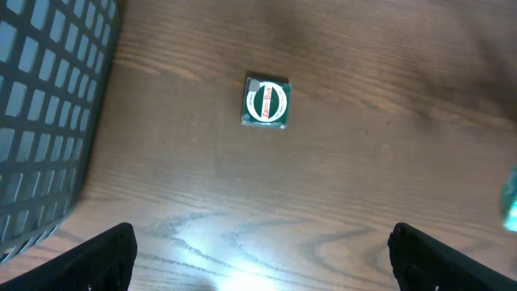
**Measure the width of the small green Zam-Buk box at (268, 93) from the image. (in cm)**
About 6.1 cm.

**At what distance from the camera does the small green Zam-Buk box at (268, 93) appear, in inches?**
About 14.3 in.

